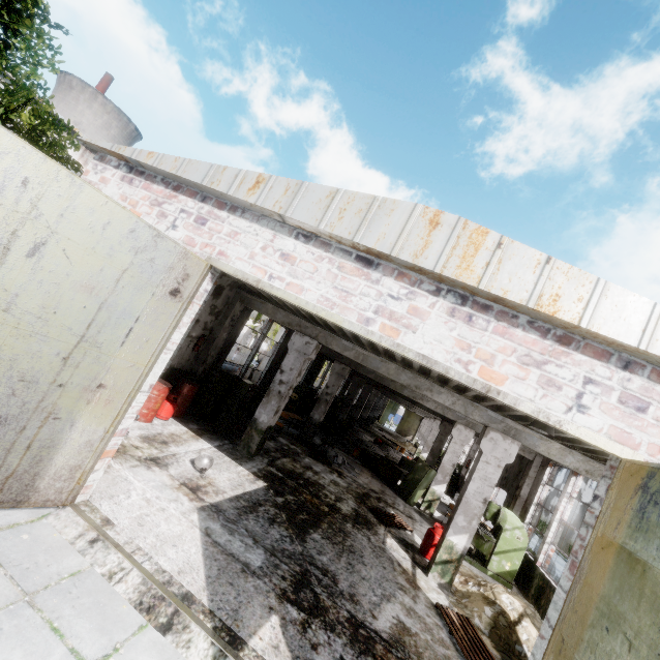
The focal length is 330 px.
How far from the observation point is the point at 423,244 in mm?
4049

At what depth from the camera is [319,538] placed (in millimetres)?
7192

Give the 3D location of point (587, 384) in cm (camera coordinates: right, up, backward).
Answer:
(274, -57, -352)

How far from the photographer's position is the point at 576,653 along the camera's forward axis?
2673mm

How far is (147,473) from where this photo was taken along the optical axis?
6266 mm

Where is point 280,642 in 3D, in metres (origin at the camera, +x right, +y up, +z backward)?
(-0.62, -3.93, -4.16)

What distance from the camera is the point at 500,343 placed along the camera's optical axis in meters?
3.81

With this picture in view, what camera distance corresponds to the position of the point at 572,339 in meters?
3.66

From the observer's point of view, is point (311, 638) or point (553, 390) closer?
point (553, 390)

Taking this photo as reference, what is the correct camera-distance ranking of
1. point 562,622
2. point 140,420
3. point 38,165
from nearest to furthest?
point 562,622 < point 38,165 < point 140,420

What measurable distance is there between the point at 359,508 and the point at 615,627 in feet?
28.3

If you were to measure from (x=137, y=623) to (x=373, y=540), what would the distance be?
6.29 meters

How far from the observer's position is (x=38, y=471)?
4133mm

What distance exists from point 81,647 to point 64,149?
9520 millimetres

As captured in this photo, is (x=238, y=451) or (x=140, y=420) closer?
(x=140, y=420)

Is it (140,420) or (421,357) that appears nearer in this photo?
(421,357)

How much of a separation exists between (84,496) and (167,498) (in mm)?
1386

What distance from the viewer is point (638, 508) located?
273 cm

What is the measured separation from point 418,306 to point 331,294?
3.74 ft

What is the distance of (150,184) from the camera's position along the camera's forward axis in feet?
18.6

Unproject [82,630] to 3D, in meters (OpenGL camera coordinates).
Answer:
(-2.45, -2.96, -3.27)

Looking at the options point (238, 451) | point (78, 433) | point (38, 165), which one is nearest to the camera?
point (38, 165)

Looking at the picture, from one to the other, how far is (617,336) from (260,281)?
4.20 metres
